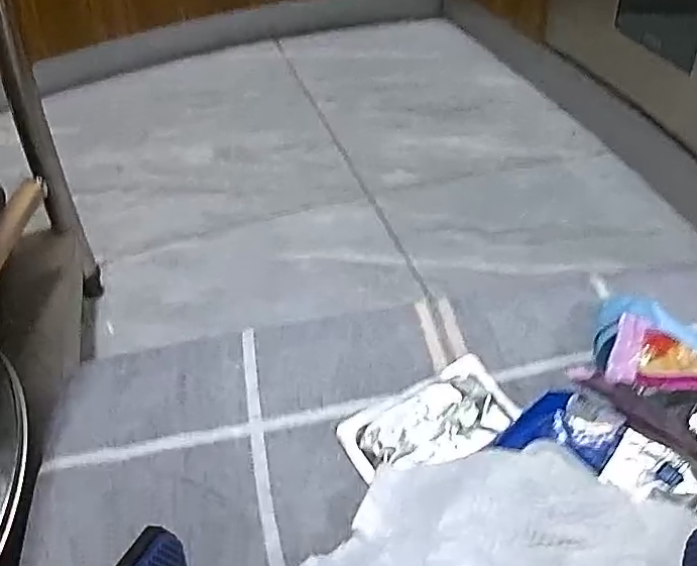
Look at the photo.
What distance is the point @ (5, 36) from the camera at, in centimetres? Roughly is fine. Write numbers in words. fifty-five centimetres
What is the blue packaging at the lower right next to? It is next to the white tray.
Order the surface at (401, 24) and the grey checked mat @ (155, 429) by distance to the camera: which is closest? the grey checked mat @ (155, 429)
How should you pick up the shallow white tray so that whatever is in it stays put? Grip it gently by the rim and keep it level as you lift.
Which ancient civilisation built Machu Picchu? The Inca
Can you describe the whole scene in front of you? I'm looking down at a floor of pale grey tiles, with a darker grey surface crossed by light lines in the foreground. At the lower right there is a pile of colourful packaging, a white tray and some crumpled whitish material. A dark leg or pole stands at the left, and wood-coloured panels run along the back.
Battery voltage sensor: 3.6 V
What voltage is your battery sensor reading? 3.6 V
